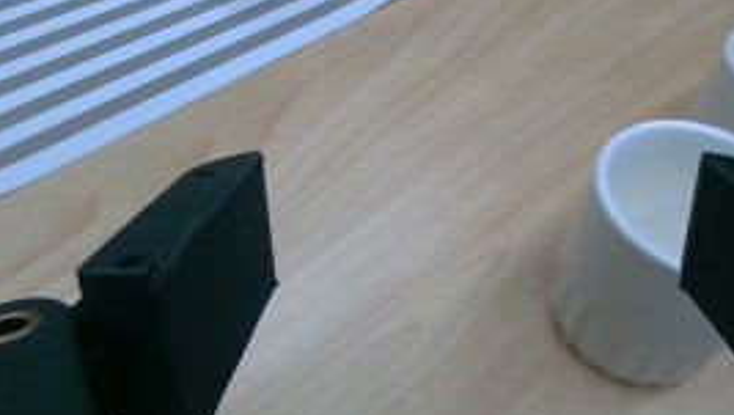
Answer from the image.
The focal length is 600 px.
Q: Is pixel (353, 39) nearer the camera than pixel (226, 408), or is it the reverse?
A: pixel (226, 408)
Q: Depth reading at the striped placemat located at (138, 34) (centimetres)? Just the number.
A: 32.8
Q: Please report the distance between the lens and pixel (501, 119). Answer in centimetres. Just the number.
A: 28.5
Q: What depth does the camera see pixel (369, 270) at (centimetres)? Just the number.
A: 22.9
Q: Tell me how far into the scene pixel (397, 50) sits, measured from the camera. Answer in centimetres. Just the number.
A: 32.1
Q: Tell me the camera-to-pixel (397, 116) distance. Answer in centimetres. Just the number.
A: 28.6
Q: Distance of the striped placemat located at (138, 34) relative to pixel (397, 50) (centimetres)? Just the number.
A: 13.4
